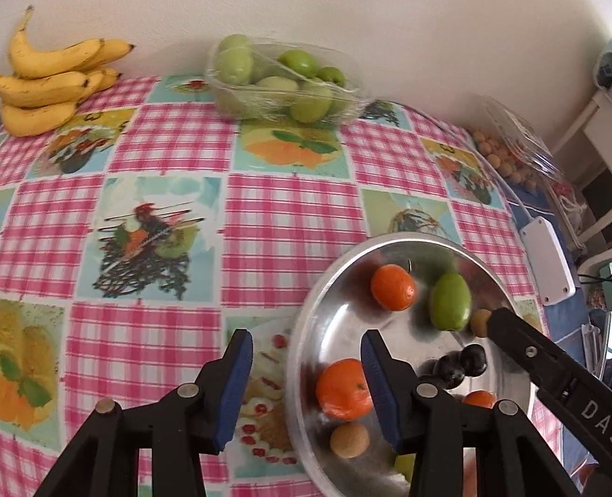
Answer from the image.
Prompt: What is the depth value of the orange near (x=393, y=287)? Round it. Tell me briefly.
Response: Looks like 20 centimetres.

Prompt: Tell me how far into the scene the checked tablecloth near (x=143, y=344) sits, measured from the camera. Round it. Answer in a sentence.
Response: The checked tablecloth near (x=143, y=344) sits about 17 centimetres away.

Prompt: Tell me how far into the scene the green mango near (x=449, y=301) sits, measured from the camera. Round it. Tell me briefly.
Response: About 21 centimetres.

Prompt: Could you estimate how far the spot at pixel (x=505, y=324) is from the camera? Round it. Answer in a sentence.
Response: It's about 12 centimetres away.

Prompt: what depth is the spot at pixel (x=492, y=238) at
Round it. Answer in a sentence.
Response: The camera is 30 centimetres from the spot at pixel (x=492, y=238).

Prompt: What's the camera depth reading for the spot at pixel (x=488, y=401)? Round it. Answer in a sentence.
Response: I'd say 17 centimetres.

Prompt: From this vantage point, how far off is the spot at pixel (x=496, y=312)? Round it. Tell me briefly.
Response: Somewhere near 13 centimetres.

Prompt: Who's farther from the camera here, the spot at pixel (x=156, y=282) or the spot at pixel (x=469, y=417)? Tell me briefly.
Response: Looks like the spot at pixel (x=156, y=282).

